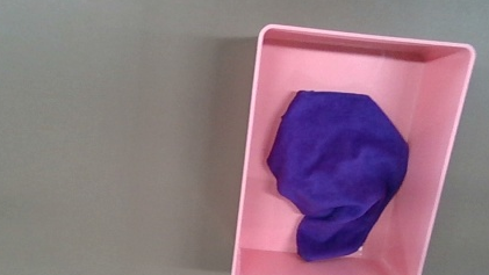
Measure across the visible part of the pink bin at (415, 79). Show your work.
Actual size ≈ 25.0 cm
Edge pixels: (245, 153), (443, 176)
Size in pixels = √((443 − 245)² + (176 − 153)²) = 199 px
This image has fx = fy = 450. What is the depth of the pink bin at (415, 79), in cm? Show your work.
Depth = focal length × actual size / size in pixels = 450 × 25.0 / 199 = 56.5 cm
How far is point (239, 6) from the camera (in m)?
0.571
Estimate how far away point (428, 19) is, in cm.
57.4
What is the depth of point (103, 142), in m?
0.621
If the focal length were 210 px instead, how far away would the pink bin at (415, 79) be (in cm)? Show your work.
Depth = focal length × actual size / size in pixels = 210 × 25.0 / 199 = 26.4 cm
